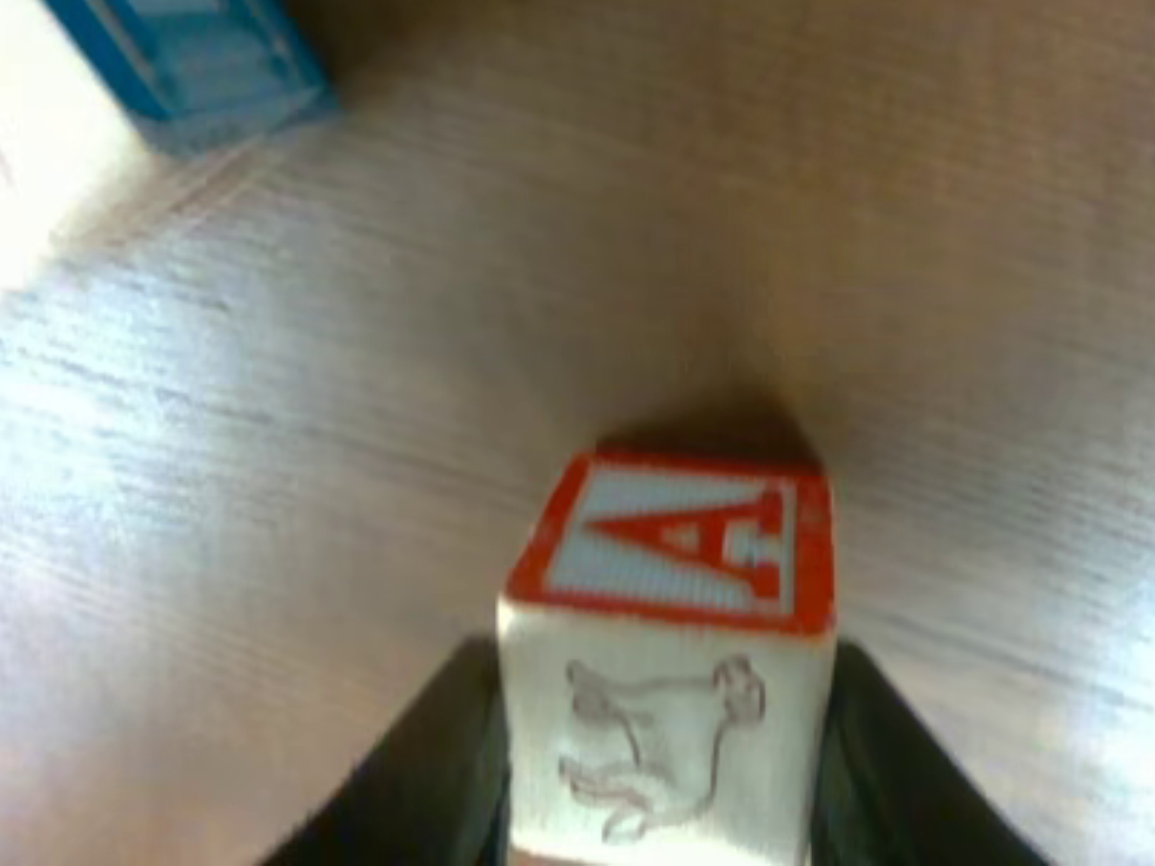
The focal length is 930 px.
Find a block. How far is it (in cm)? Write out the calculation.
Location: (669, 603)
Endpoints: (502, 659), (832, 659)
Apparent size = 832 − 502 = 330 px
True size ≈ 2.8 cm
Distance = focal length × true size ÷ apparent size = 930 × 2.8 ÷ 330 = 7.9 cm
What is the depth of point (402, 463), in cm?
11.5
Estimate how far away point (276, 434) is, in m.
0.117
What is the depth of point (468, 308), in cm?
10.6
